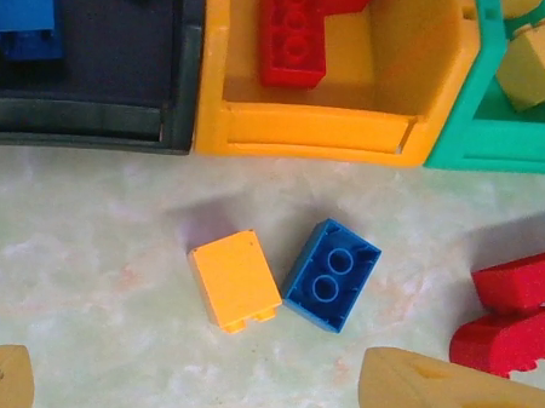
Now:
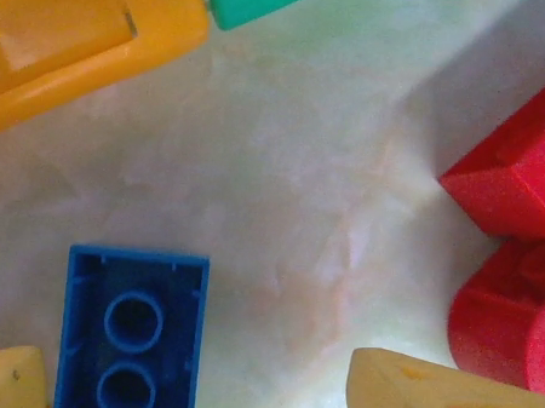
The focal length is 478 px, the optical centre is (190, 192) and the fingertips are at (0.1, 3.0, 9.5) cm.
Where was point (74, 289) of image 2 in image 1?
[323, 236]
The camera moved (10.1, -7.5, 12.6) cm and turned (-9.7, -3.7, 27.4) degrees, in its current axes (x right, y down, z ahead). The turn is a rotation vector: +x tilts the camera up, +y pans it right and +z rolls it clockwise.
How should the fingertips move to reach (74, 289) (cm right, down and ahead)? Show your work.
Match in image 1: (323, 236)
Lens distortion: small
With the camera's turn undone = (323, 236) rotated by (9.7, 3.7, -27.4) degrees = (344, 82)
Shift in x = 344 − 74 = 270 px
Pixels from centre = 344 − 190 = 154 px
Depth = (focal length × move right − pixels from centre × move ahead) ÷ shift = (478 × 10.1 − 154 × 12.6) ÷ 270 = (4827.8 − 1940.4) ÷ 270 = 2887.4 ÷ 270 = 10.7 cm
Right of the camera = (x − centre x) × depth ÷ focal length = (74 − 190) × 10.7 ÷ 478 = -2.6 cm
Down from the camera = (y − centre y) × depth ÷ focal length = (289 − 192) × 10.7 ÷ 478 = 2.2 cm
From the fingertips = (right, down, depth) − fingertips = (-2.6, 2.2, 10.7) − (0.1, 3.0, 9.5) = (-2.7, -0.8, 1.2) cm
Would the fingertips close on that exact spot? maybe
